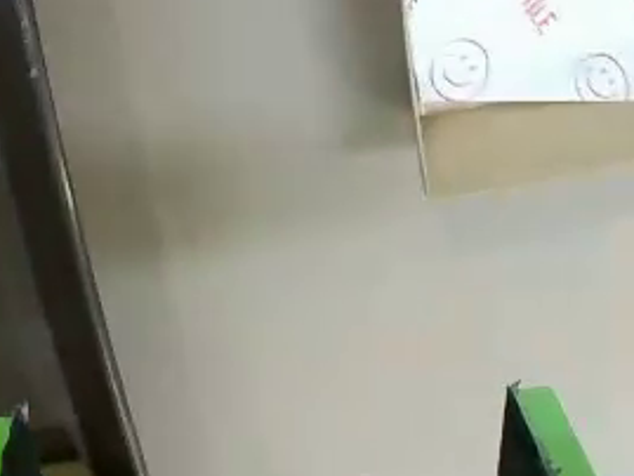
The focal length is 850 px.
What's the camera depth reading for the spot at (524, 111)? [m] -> 0.238 m
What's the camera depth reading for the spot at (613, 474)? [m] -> 0.327 m
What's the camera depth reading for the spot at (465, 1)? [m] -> 0.223 m
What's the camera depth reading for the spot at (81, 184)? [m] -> 0.220 m
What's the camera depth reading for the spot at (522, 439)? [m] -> 0.128 m
